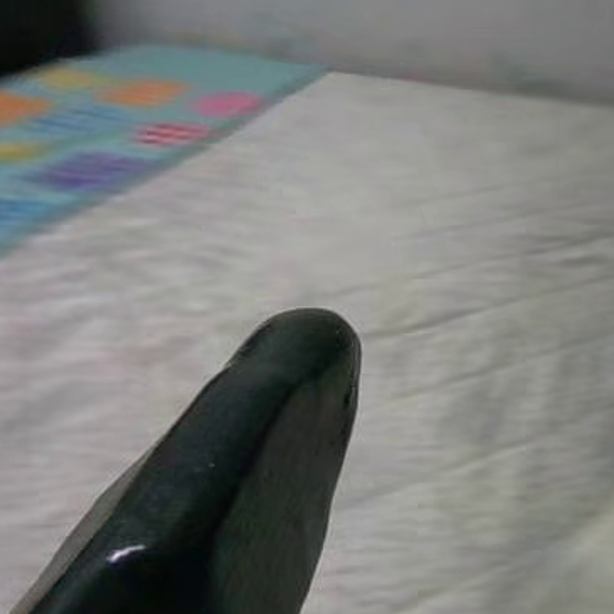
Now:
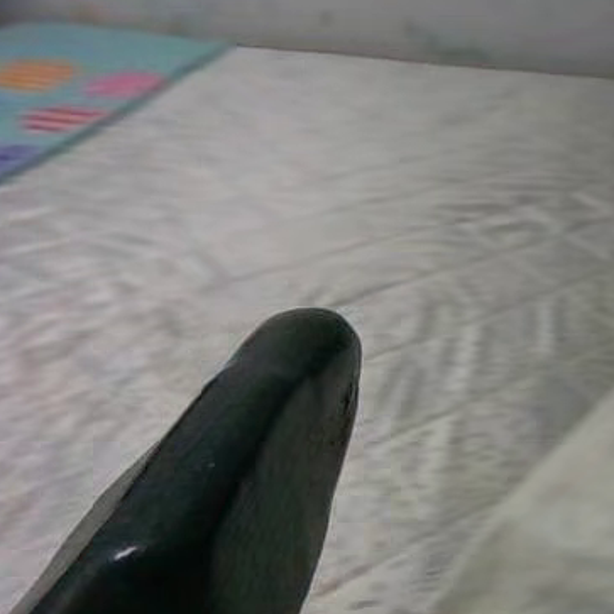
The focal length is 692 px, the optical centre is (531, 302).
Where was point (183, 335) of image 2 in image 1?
hidden
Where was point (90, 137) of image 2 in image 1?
[195, 153]
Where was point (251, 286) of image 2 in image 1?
[336, 305]
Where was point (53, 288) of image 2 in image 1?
[157, 295]
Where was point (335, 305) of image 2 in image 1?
[415, 327]
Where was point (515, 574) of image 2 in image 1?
[584, 611]
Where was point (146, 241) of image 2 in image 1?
[241, 254]
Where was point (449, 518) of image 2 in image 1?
[517, 548]
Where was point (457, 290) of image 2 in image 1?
[532, 321]
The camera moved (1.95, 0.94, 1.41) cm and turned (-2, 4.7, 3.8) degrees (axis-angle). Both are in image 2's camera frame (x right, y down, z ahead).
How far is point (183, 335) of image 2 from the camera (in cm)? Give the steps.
In image 1: hidden, so can't triangulate
Depth ~ 65.5 cm
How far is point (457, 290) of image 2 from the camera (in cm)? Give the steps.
In image 1: (532, 321)
Lens distortion: small
Corrected for the turn = (532, 321) rotated by (2, -4.7, -3.8) degrees = (476, 299)
Parallax in x = 476 - 457 = 19 px
Pixels from centre = 476 - 531 = -55 px
Depth = (focal length * move right - pixels from centre * move ahead) / parallax = (692 * 1.95 - (-55) * 1.41) / 19 = (1349.4 - (-77.55)) / 19 = 1426.95 / 19 = 75.1 cm
